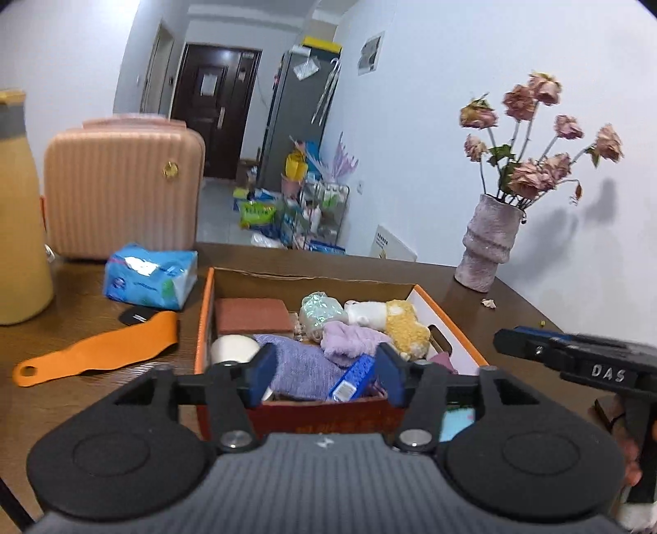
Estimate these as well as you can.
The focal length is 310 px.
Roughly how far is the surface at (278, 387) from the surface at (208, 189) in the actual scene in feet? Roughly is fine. 13 ft
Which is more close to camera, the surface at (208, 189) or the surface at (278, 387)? The surface at (278, 387)
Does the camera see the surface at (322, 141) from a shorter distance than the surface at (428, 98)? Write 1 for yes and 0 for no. 0
